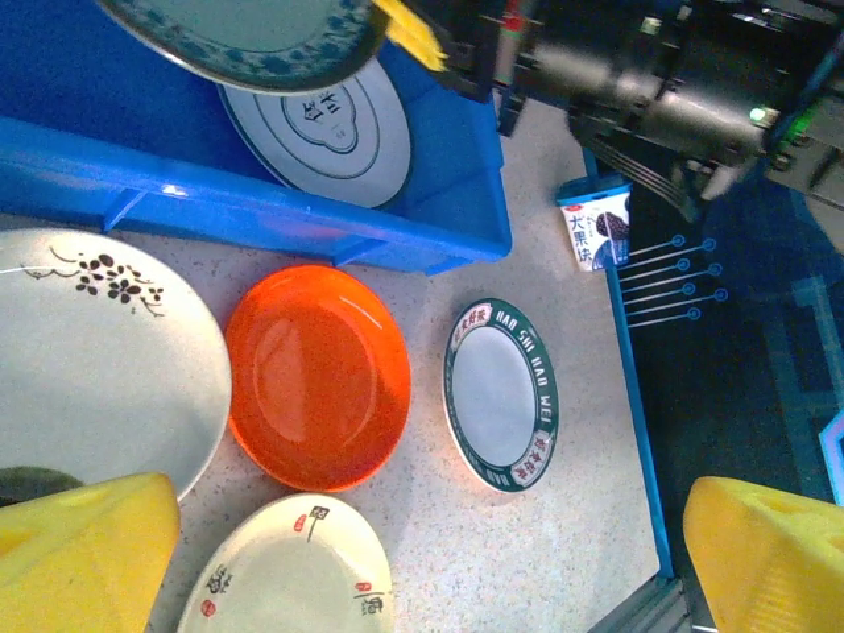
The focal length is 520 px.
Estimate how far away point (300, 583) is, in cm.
31.4
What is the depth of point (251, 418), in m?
0.306
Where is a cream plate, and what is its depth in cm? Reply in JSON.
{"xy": [303, 567], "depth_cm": 31.6}
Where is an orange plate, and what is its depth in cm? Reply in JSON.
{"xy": [321, 368], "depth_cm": 35.6}
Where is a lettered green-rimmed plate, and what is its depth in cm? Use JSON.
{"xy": [499, 385], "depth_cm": 49.9}
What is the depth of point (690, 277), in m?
0.737
